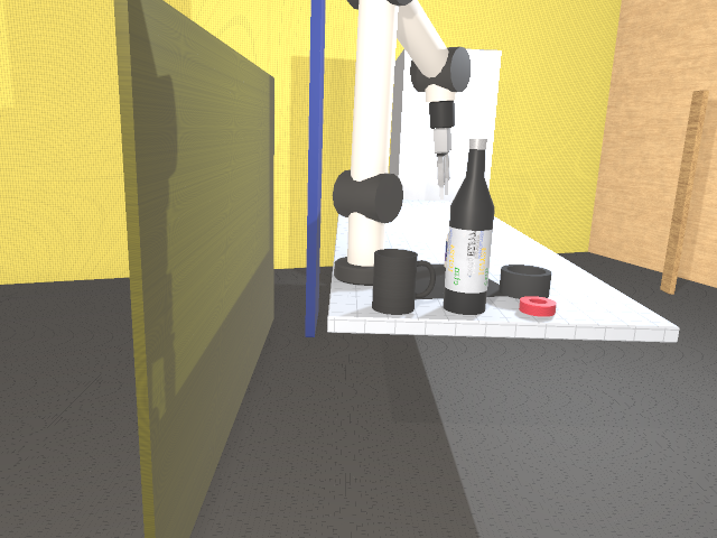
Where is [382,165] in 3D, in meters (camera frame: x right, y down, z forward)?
(0.048, -0.207, 1.153)

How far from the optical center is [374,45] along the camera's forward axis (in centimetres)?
109.5

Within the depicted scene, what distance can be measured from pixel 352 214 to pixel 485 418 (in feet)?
3.418

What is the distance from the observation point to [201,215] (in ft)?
4.337

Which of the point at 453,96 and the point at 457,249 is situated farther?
the point at 453,96

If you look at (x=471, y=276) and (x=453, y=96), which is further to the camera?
(x=453, y=96)

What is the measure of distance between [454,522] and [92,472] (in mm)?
953

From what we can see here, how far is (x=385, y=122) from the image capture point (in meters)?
1.136

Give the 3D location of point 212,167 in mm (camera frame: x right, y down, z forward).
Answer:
(-359, -249, 1418)

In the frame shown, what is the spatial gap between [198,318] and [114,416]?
28.91 inches

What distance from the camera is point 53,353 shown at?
2301 mm

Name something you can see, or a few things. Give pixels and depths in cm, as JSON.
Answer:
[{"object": "mug", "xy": [398, 280], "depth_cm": 98.5}, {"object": "bottle", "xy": [469, 238], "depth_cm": 98.2}]

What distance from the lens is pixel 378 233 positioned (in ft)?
3.880

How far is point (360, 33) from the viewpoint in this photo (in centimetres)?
110.8

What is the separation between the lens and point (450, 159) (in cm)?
280.3

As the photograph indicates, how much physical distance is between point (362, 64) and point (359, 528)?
3.398 ft

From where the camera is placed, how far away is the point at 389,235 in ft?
5.717

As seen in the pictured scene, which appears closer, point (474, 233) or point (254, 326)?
point (474, 233)
